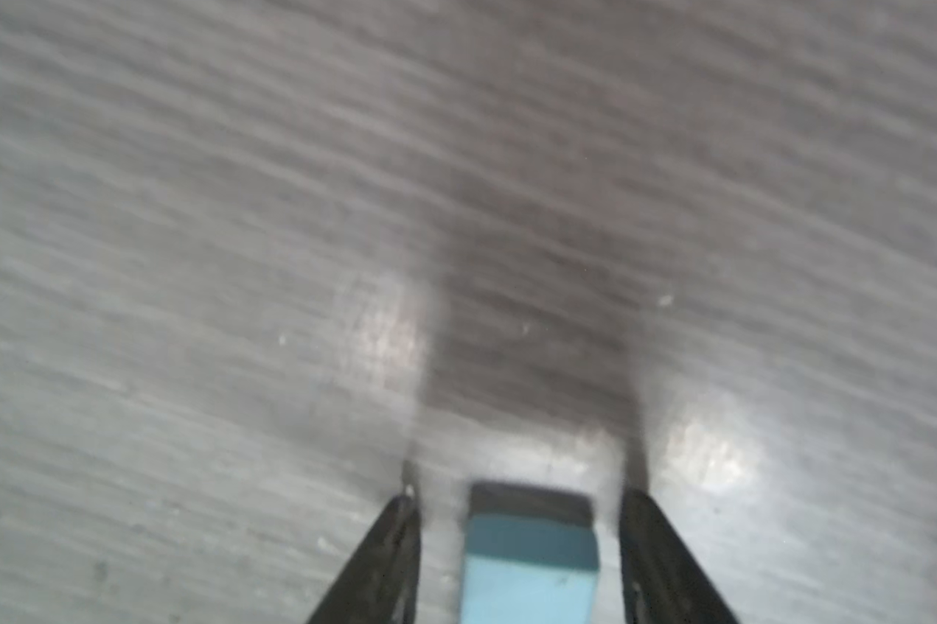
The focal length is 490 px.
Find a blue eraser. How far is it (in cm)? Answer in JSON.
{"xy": [529, 558], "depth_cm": 8.9}
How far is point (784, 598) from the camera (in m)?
0.099
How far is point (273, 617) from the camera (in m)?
0.112
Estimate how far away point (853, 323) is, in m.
0.078
